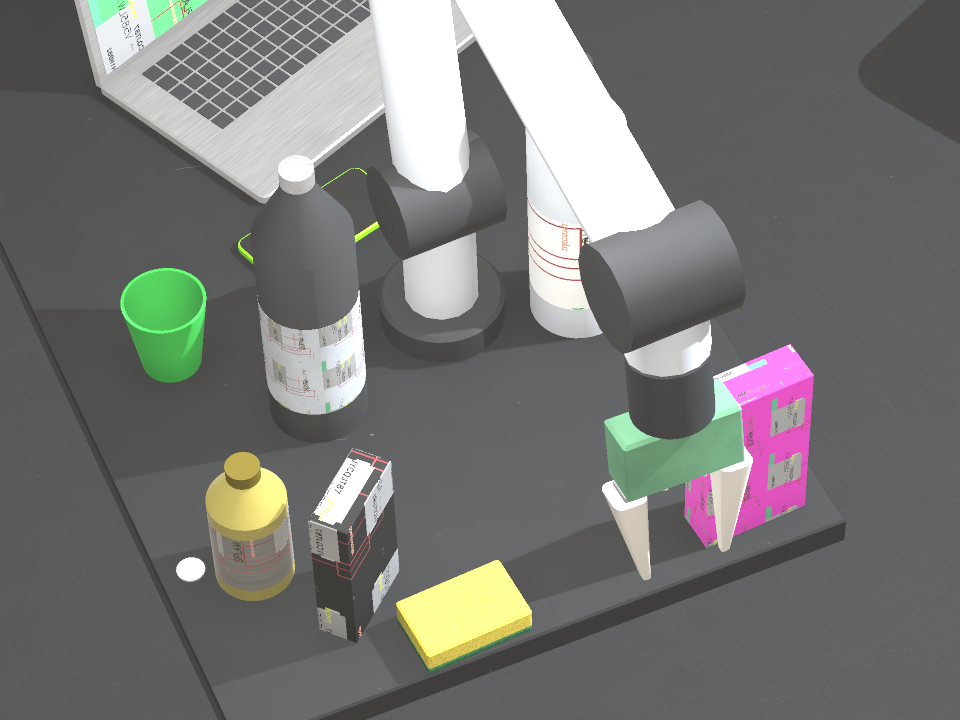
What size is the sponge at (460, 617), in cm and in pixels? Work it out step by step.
Actual span ≈ 10.3 cm
Opposite edges: (409, 639), (519, 592)
Span in pixels = √((519 − 409)² + (639 − 592)²) = 120 px
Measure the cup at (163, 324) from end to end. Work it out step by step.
Actual span ≈ 10.2 cm
Opposite edges: (163, 268), (163, 381)
Span in pixels = 381 − 268 = 113 px
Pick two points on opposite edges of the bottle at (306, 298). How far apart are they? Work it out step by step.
Actual span ≈ 8.7 cm
Opposite edges: (258, 304), (359, 293)
Span in pixels = √((359 − 258)² + (304 − 293)²) = 102 px
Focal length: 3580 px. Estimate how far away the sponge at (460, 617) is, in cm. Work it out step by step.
Depth = focal length × actual span ÷ span in pixels = 3580 × 10.3 ÷ 120 = 307.3 cm
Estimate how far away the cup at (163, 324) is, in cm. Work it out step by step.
Depth = focal length × actual span ÷ span in pixels = 3580 × 10.2 ÷ 113 = 323.2 cm
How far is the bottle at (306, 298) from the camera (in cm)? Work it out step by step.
Depth = focal length × actual span ÷ span in pixels = 3580 × 8.7 ÷ 102 = 305.4 cm
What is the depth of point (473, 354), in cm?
323.1
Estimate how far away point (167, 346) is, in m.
3.175
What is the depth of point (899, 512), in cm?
422.9
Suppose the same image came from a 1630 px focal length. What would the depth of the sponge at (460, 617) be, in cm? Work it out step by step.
Depth = focal length × actual span ÷ span in pixels = 1630 × 10.3 ÷ 120 = 139.9 cm
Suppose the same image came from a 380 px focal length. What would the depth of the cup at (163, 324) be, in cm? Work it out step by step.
Depth = focal length × actual span ÷ span in pixels = 380 × 10.2 ÷ 113 = 34.3 cm
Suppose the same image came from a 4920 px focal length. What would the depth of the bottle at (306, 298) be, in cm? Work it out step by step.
Depth = focal length × actual span ÷ span in pixels = 4920 × 8.7 ÷ 102 = 419.6 cm
